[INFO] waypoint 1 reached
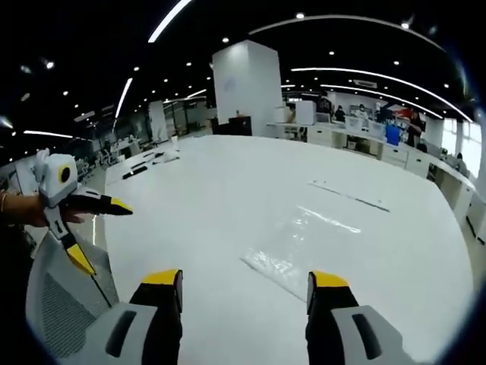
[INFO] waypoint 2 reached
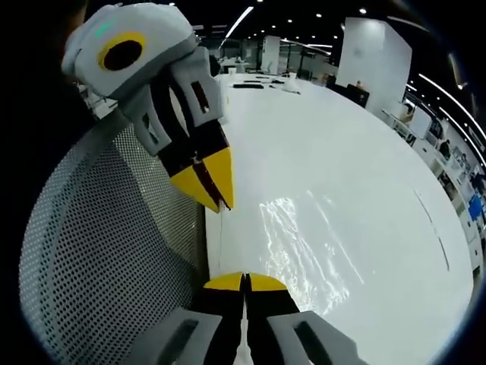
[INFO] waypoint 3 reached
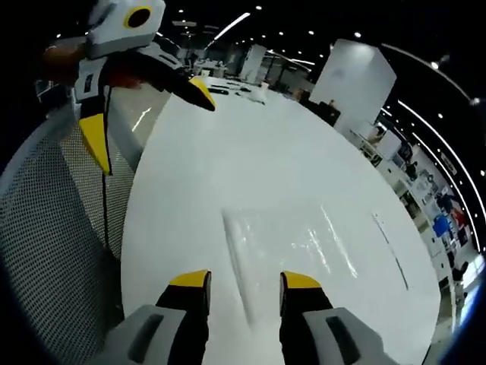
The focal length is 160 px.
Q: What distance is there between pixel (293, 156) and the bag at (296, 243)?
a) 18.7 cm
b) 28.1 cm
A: b
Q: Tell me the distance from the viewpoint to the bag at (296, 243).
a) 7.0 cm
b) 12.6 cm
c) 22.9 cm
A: c
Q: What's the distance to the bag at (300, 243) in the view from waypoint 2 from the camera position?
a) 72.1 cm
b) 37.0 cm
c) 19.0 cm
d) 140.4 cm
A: c
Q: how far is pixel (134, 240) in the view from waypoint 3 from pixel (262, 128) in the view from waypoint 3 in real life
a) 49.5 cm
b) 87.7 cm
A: a
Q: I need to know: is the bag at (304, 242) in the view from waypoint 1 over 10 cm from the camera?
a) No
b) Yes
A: b
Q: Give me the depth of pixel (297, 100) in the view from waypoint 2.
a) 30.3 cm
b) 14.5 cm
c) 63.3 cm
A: c
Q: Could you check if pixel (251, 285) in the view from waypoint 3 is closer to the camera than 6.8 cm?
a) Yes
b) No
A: b
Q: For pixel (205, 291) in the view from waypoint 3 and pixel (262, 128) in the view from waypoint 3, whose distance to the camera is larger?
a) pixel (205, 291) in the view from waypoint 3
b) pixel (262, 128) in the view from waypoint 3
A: b
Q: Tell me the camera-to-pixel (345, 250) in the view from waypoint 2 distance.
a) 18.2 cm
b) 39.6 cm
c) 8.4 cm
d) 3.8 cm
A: a
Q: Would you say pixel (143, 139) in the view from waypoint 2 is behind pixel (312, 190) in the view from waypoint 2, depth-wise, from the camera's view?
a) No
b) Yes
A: a
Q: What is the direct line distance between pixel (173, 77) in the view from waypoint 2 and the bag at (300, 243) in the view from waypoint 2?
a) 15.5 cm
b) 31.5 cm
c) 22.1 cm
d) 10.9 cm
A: c
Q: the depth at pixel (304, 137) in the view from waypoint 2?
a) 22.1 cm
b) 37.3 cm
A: b
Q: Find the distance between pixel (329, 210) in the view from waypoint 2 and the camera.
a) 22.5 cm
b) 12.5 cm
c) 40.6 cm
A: a
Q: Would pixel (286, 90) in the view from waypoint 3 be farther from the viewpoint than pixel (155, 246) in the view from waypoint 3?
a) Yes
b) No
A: a
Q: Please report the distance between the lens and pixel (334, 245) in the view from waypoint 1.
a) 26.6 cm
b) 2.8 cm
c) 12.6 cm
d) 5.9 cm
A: a
